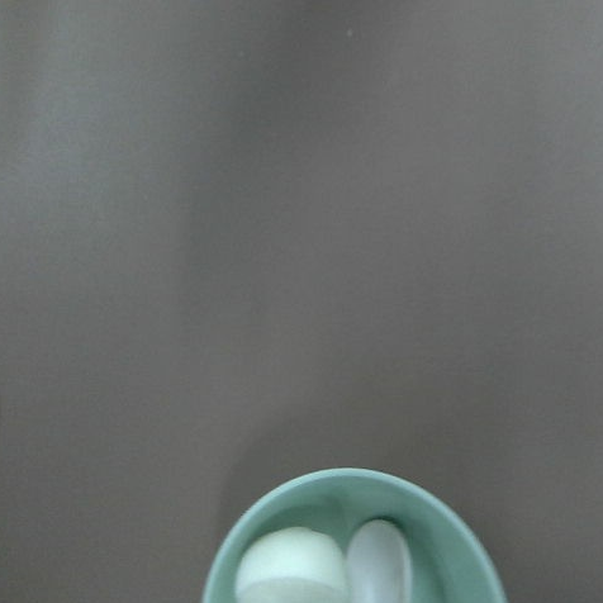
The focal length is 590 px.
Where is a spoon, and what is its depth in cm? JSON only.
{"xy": [380, 564], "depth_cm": 29.6}
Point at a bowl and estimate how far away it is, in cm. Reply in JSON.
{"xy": [469, 558], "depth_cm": 24.6}
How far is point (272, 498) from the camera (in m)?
0.262
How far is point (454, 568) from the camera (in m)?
0.266
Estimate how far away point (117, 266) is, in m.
0.369
